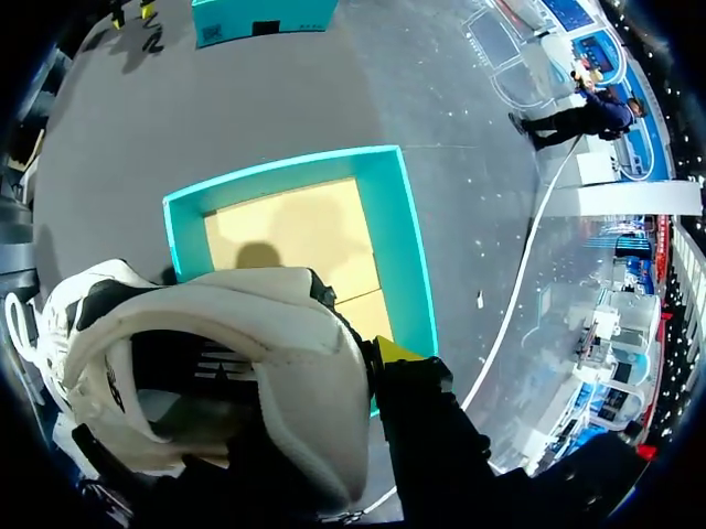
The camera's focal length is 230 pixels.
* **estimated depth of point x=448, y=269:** 49.5 centimetres.
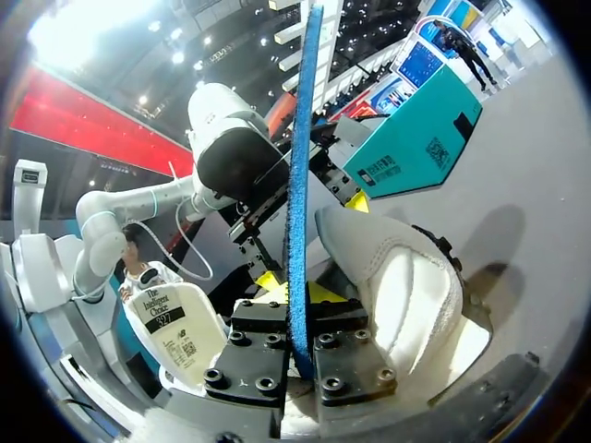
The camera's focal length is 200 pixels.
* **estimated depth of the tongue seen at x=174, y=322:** 10.3 centimetres.
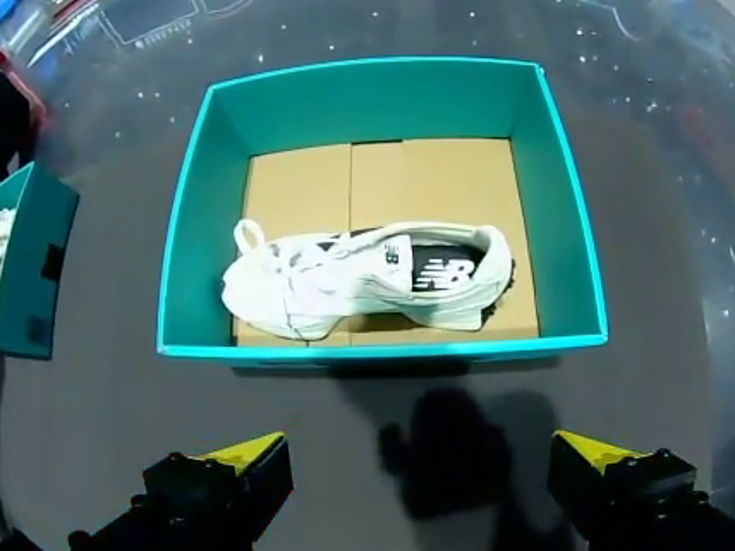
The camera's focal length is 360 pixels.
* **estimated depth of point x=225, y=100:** 37.5 centimetres.
